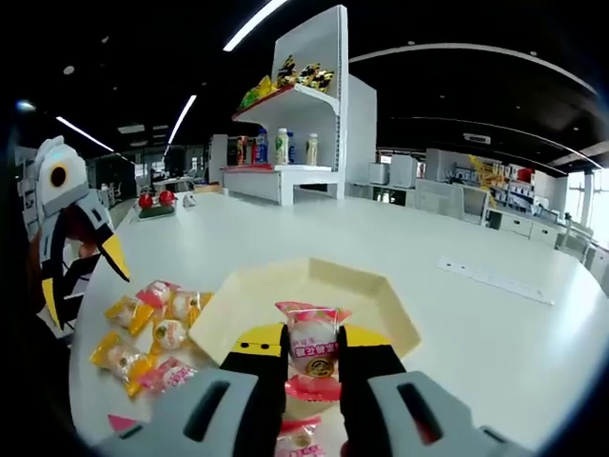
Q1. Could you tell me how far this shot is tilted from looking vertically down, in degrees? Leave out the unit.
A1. 72

